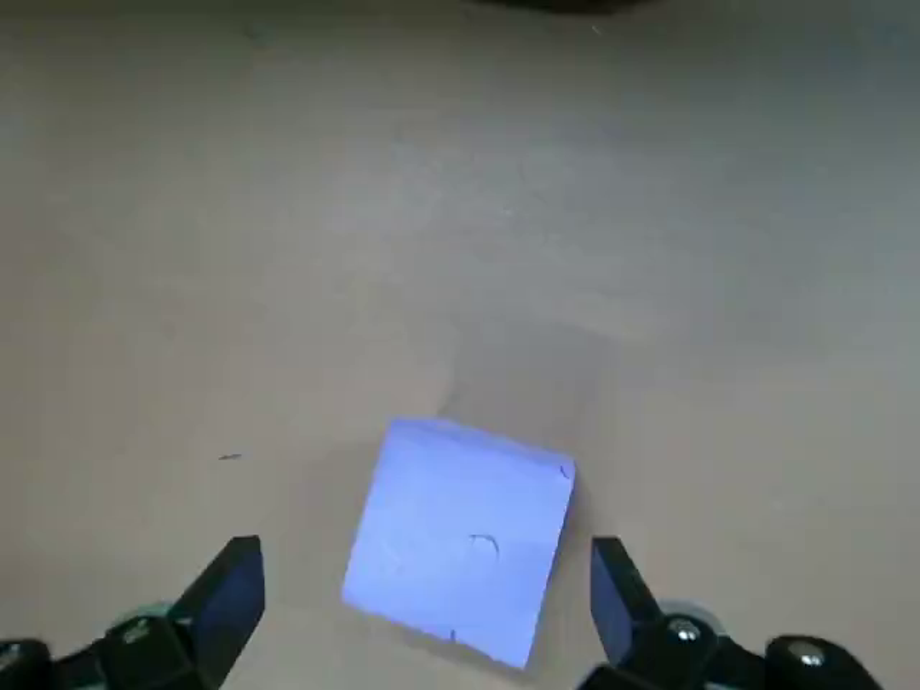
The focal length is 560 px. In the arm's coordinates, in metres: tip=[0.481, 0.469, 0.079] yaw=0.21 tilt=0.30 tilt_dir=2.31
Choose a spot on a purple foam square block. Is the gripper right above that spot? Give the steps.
Purple foam square block: pixel (463, 536)
Where the gripper would land: (444, 530)
Offset right in the picture ≈ 0.007 m
Offset up in the picture ≈ -0.002 m
Picture right, in the arm's axes = (cos(yaw), sin(yaw)) = (cos(0.21), sin(0.21)) = (0.978, 0.208)
Picture up, in the arm's axes = (-sin(yaw), cos(yaw)) = (-0.208, 0.978)
Move = offset right × picture right + offset up × picture up = 0.007 × (0.978, 0.208) + (-0.002) × (-0.208, 0.978) = (0.007, 0.000) m
New position = tip + move = (0.481, 0.469) + (0.007, 0.000) = (0.488, 0.469) m
Distance to move = √(0.007² + 0.000²) = 0.007 m
Lined up (within 0.02 m)? 0.007 < 0.02, so yes
